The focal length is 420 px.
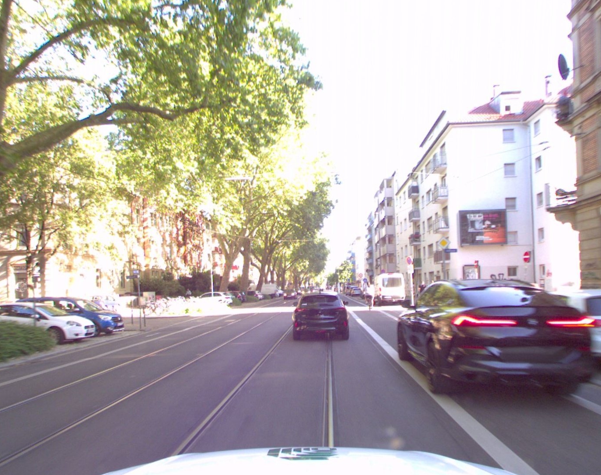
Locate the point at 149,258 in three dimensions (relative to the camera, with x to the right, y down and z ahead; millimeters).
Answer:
(-18046, 2584, 50463)

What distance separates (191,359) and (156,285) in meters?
39.3

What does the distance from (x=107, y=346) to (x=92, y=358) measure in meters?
3.35

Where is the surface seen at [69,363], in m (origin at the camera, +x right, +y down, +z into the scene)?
(-5.52, 2.98, 9.76)

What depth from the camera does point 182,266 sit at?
6353 cm

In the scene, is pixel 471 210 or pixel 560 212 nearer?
pixel 560 212

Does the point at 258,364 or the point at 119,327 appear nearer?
the point at 258,364

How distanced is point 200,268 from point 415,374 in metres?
67.5

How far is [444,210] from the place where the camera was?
1517 inches

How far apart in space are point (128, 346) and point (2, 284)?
27.2m

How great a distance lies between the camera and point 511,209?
113ft

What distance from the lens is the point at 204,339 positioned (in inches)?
527

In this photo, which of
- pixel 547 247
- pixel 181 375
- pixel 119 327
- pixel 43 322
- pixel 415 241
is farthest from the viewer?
pixel 415 241

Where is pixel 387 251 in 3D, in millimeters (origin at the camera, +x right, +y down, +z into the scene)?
(12895, 2243, 63449)

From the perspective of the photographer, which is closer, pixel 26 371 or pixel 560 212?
pixel 26 371

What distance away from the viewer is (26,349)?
38.8 feet

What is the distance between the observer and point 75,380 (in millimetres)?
7434

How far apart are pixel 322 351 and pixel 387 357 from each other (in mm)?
1773

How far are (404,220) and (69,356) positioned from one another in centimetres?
4880

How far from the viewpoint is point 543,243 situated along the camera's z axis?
32531 millimetres

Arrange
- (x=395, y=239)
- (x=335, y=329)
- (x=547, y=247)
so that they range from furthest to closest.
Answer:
(x=395, y=239)
(x=547, y=247)
(x=335, y=329)

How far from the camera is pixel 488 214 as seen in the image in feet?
112

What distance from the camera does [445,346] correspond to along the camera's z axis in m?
5.36
